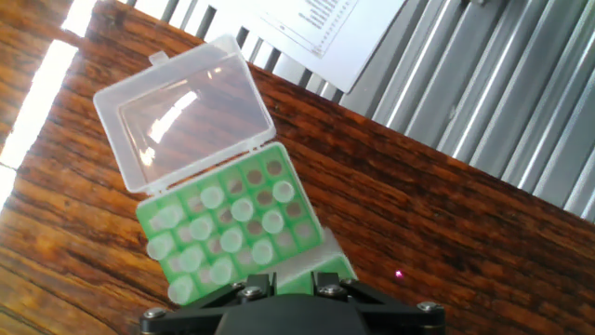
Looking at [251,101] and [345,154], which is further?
[345,154]

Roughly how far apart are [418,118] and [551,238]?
19.8 centimetres

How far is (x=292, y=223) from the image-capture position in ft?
1.042

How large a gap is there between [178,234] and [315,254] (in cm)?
10.8

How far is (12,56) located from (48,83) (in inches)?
1.85

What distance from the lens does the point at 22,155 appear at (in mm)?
448

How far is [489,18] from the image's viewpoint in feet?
1.479

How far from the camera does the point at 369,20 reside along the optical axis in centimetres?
44.5

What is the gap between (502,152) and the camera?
0.459m

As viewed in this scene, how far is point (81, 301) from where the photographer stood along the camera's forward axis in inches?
18.03

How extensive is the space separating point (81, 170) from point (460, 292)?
0.431 metres

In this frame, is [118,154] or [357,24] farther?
[357,24]

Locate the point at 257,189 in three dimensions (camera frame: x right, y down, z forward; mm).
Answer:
(-33, 19, 315)

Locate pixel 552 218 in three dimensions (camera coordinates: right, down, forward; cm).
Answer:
(27.6, 6.0, 46.2)

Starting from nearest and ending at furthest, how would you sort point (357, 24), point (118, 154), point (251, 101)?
point (118, 154) → point (251, 101) → point (357, 24)

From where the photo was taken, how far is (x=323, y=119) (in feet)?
1.483

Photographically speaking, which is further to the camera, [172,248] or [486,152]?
[486,152]

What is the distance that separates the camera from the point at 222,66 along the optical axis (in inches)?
14.60

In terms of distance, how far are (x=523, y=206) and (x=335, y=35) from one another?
276 millimetres

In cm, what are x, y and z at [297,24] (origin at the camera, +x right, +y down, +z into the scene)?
(-0.3, -14.6, 44.4)

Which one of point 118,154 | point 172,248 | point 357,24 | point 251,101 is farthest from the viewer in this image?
point 357,24

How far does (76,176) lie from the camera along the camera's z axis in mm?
450

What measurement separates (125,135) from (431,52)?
0.318 metres
